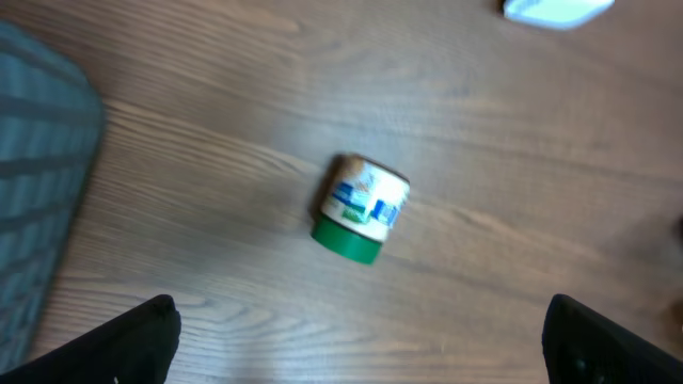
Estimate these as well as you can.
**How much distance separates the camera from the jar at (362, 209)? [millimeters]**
291 millimeters

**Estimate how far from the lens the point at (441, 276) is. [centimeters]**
38.6 centimeters

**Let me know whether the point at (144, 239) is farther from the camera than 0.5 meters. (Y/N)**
N

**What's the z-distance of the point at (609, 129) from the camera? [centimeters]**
40.0 centimeters

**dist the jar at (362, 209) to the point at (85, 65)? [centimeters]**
27.3 centimeters

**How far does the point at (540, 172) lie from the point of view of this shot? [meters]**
0.391 meters

